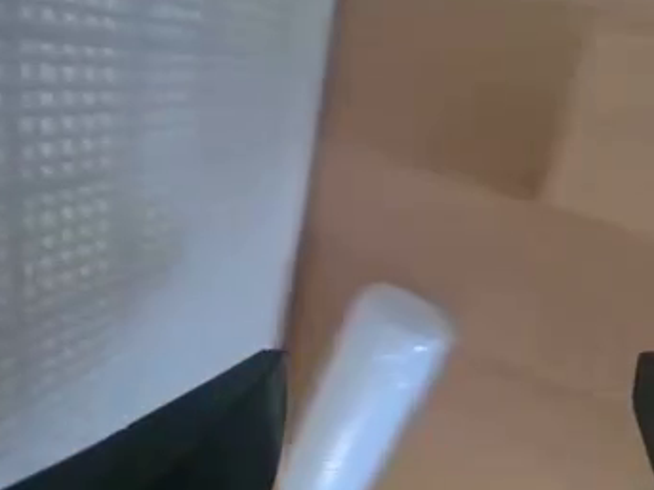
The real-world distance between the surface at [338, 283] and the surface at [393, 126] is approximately 2 inches.
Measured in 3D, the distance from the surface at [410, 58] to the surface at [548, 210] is 2 inches.
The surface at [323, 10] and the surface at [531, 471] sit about 5 inches from each other.
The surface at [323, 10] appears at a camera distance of 6 inches.
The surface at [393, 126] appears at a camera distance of 6 inches.
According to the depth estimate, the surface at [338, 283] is 7 inches from the camera.
